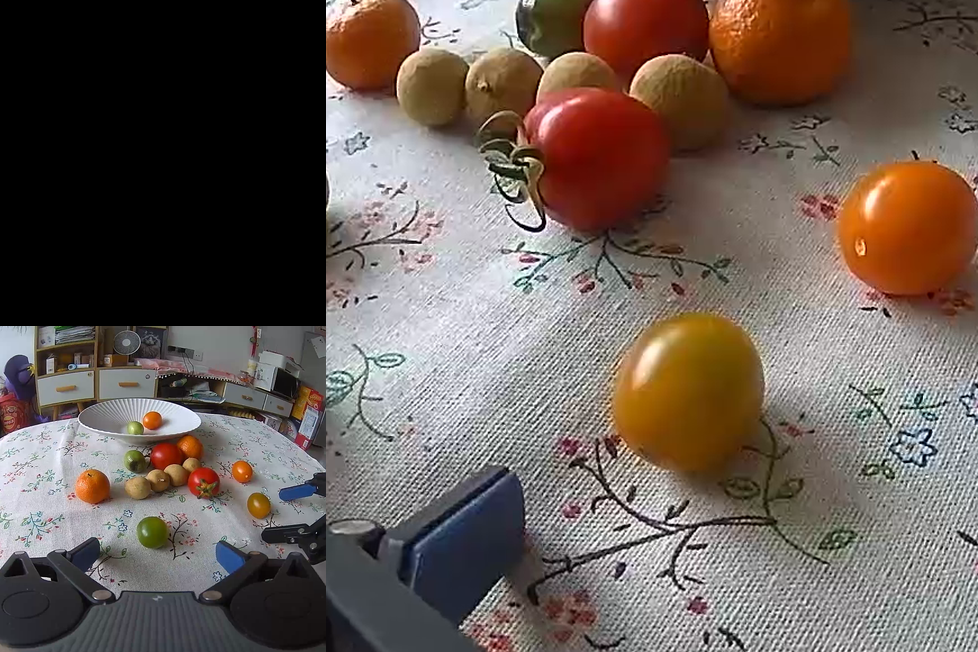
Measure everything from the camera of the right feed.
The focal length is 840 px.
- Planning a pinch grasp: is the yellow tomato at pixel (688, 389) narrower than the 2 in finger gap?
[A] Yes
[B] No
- A
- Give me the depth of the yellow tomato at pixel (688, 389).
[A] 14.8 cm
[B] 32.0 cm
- A
